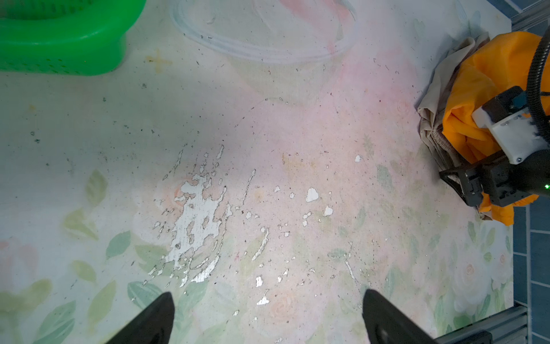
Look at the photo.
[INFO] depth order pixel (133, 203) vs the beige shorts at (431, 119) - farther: The beige shorts at (431, 119).
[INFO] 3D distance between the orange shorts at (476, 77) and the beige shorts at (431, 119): 7.4 centimeters.
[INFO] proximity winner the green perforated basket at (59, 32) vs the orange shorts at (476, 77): The green perforated basket.
